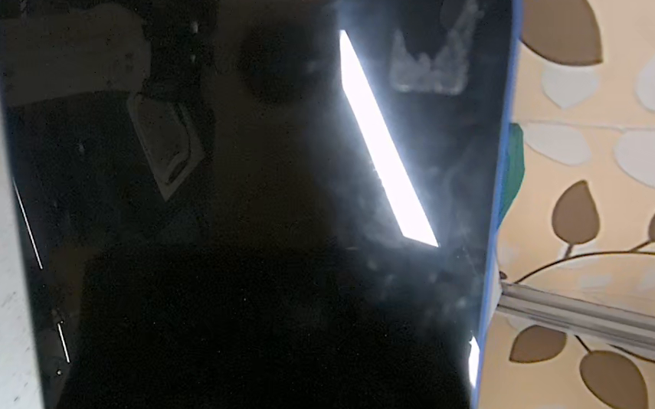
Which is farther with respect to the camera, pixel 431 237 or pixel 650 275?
pixel 650 275

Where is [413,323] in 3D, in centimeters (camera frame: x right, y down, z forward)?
(1.3, 1.8, 8.5)

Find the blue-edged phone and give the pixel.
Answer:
[245, 194]

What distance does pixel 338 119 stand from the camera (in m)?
0.08

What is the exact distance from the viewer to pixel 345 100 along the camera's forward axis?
3.03 inches

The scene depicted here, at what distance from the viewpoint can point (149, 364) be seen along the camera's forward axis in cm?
8.3

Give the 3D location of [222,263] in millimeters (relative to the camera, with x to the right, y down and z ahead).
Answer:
(-17, 9, 80)

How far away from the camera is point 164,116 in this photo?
0.247ft

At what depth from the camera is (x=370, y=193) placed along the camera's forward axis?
0.08m

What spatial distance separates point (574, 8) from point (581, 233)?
11.78 inches

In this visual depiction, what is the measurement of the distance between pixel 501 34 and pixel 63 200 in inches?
2.75

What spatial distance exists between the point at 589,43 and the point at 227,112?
21.84 inches

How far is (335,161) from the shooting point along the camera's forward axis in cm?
7.9

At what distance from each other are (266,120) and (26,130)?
37 millimetres

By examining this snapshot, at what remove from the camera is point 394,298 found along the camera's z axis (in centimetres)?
8.4

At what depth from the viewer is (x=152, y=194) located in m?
0.08
